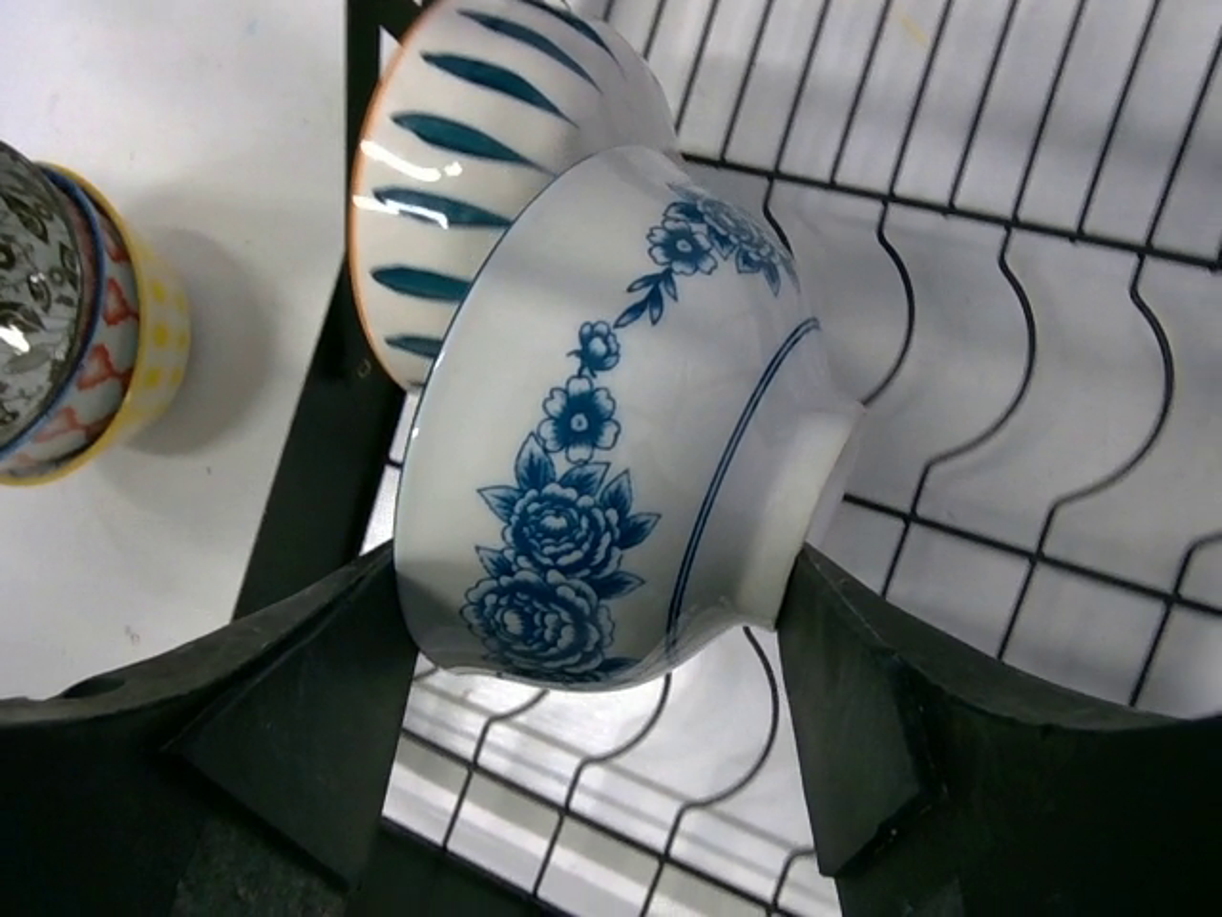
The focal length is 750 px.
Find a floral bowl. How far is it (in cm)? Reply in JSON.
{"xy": [631, 453], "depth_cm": 11.3}
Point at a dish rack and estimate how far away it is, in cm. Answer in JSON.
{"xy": [986, 172], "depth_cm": 22.2}
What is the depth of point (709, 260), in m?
0.120
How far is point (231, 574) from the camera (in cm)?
31.6
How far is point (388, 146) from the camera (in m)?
0.161
